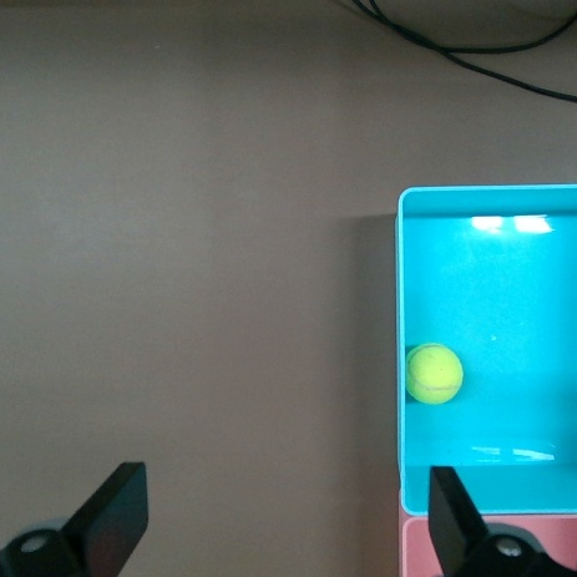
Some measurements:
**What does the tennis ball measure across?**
5.9 centimeters

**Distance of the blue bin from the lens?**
45.3 centimeters

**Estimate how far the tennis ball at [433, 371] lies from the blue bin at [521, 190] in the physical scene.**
19.8 centimeters

